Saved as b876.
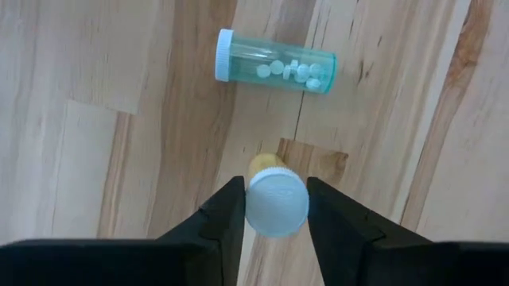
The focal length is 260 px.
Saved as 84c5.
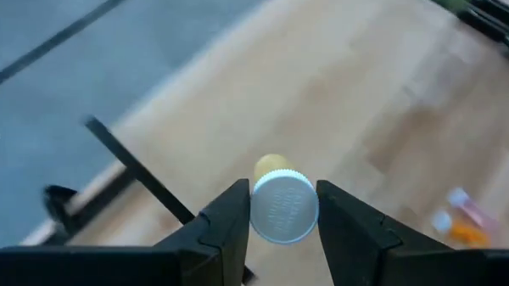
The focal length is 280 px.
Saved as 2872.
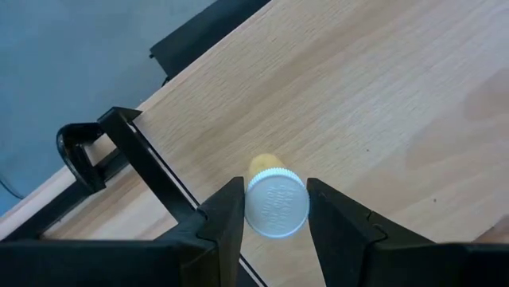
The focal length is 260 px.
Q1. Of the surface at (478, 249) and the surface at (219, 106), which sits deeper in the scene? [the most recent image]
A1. the surface at (219, 106)

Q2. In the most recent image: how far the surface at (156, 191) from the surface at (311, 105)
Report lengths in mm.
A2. approximately 104 millimetres

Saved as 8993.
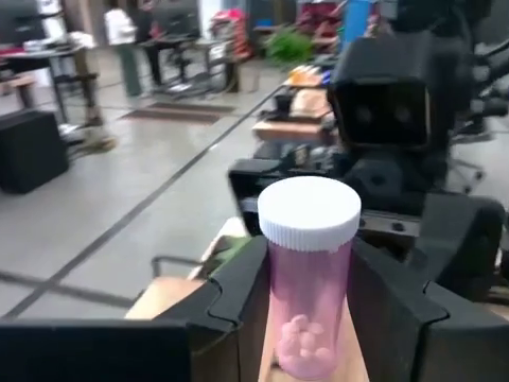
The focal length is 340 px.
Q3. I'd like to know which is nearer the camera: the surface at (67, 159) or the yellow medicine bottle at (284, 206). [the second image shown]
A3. the yellow medicine bottle at (284, 206)

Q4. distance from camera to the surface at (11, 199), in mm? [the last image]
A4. approximately 2866 millimetres

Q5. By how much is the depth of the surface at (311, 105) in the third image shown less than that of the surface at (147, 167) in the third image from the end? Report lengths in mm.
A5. 105 millimetres

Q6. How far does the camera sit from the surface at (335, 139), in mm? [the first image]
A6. approximately 170 millimetres

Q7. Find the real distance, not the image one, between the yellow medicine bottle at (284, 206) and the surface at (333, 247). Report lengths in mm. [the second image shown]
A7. approximately 21 millimetres

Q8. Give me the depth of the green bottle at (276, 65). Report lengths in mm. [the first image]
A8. approximately 151 millimetres

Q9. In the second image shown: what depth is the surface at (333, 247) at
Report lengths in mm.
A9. approximately 86 millimetres

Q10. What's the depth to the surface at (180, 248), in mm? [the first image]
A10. approximately 35 millimetres

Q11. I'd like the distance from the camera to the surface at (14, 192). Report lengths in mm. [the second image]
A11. approximately 1254 millimetres

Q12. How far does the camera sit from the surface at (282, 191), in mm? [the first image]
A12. approximately 96 millimetres

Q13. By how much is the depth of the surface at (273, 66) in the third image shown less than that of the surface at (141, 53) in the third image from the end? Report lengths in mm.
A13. 1362 millimetres

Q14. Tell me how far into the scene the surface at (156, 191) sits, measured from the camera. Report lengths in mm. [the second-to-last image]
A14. approximately 131 millimetres

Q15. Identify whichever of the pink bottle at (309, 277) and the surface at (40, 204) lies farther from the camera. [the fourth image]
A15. the surface at (40, 204)

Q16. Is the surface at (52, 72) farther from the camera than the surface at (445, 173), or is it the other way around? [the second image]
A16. the surface at (52, 72)

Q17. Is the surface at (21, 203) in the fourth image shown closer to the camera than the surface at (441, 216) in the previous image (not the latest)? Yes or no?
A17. no

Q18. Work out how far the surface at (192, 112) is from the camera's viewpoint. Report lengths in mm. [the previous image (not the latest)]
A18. approximately 159 millimetres

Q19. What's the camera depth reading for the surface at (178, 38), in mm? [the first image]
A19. approximately 160 millimetres

